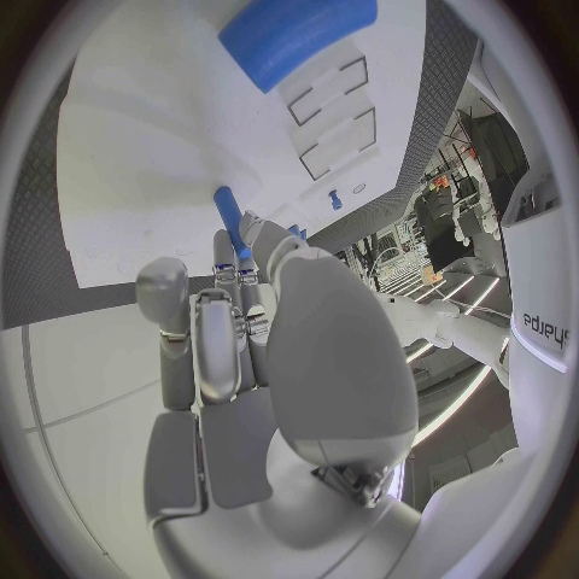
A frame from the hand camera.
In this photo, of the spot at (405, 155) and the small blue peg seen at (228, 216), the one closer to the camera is the small blue peg seen at (228, 216).
